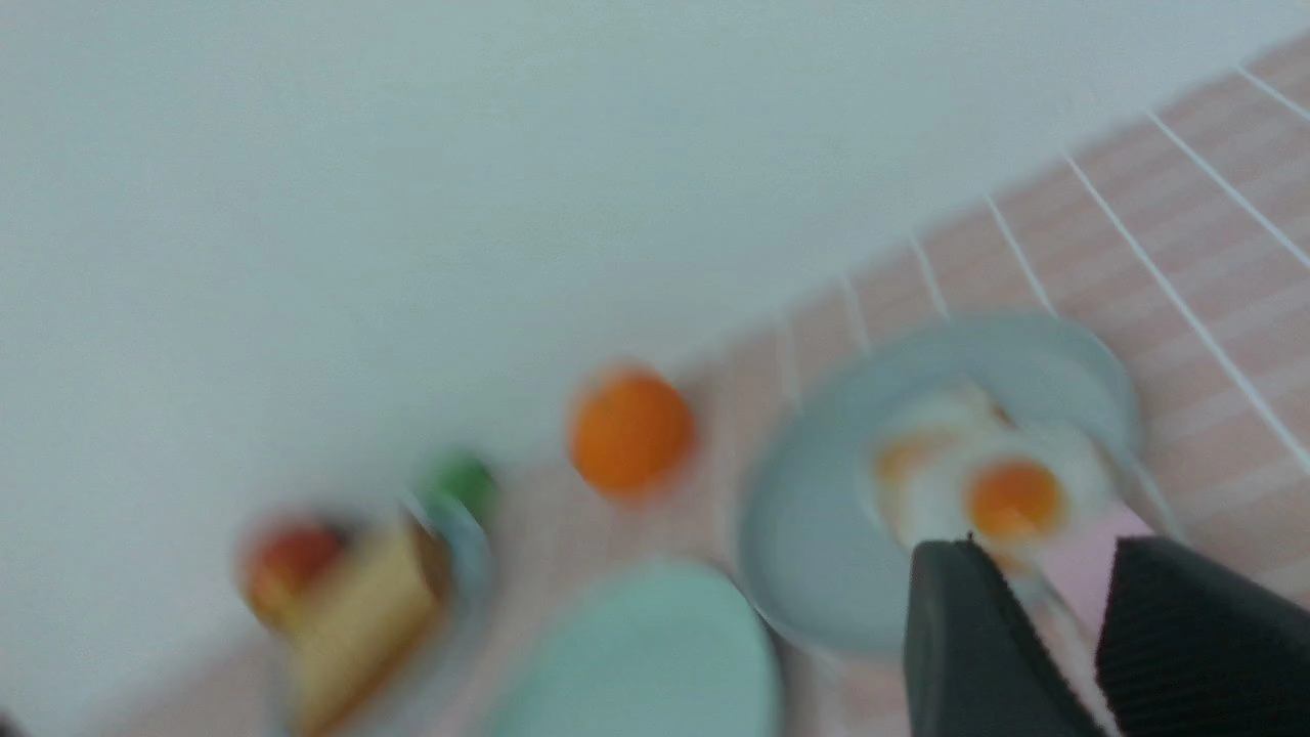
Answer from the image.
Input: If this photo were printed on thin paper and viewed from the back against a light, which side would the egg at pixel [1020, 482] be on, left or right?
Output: left
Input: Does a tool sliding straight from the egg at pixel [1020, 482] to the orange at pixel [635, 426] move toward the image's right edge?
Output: no
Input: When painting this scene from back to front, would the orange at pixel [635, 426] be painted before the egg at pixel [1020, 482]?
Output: yes
